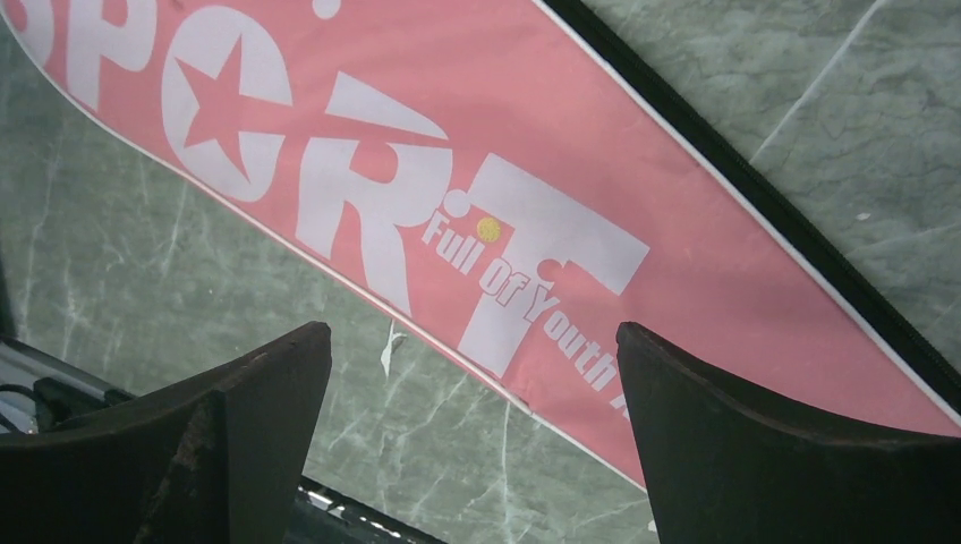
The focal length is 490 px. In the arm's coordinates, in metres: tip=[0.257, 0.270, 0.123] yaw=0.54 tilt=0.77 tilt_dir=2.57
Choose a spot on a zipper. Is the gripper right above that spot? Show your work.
Zipper: pixel (902, 337)
Spot straight below the gripper: (549, 278)
Error right in the picture ≈ 0.136 m
Error up in the picture ≈ -0.014 m
Picture right, in the arm's axes = (cos(yaw), sin(yaw)) = (cos(0.54), sin(0.54)) = (0.858, 0.514)
Picture up, in the arm's axes = (-sin(yaw), cos(yaw)) = (-0.514, 0.858)
Move = error right × picture right + error up × picture up = 0.136 × (0.858, 0.514) + (-0.014) × (-0.514, 0.858) = (0.124, 0.058) m
New position = tip + move = (0.257, 0.270) + (0.124, 0.058) = (0.381, 0.328) m
Distance to move = √(0.124² + 0.058²) = 0.137 m
Lined up (within 0.02 m)? 0.137 ≥ 0.02, so no
